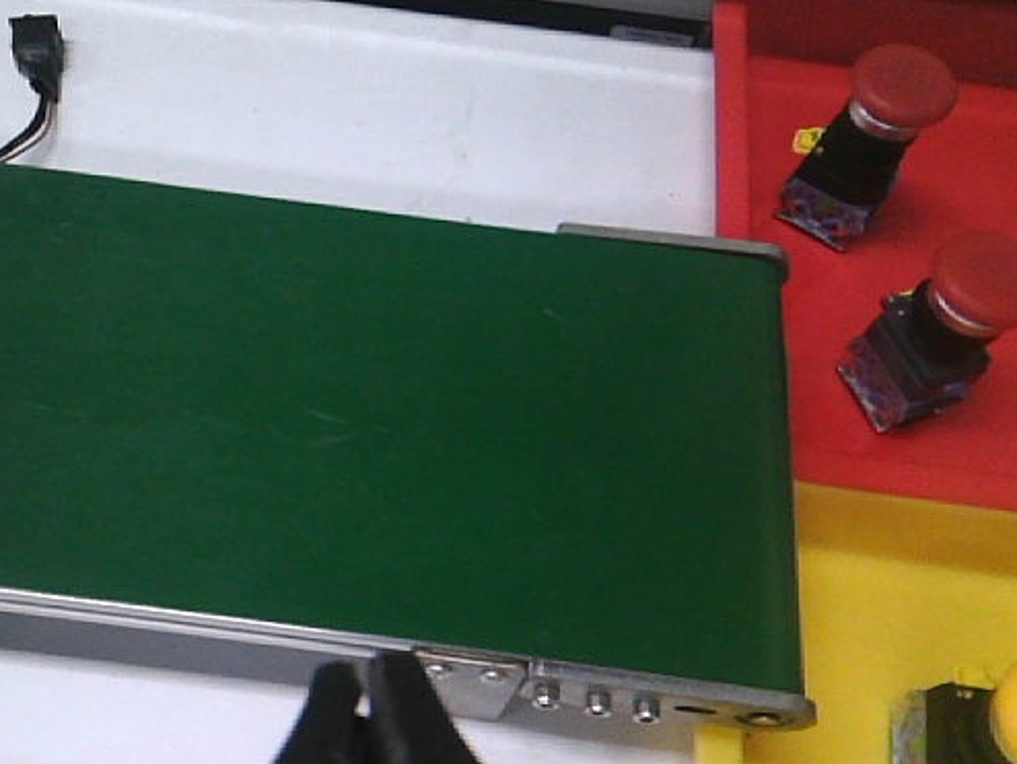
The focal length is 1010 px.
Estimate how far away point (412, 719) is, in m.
0.096
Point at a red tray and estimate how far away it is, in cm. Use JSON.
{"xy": [785, 44], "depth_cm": 46.7}
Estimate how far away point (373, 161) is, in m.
0.446
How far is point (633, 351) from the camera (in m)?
0.327
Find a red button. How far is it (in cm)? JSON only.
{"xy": [902, 85], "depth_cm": 36.6}
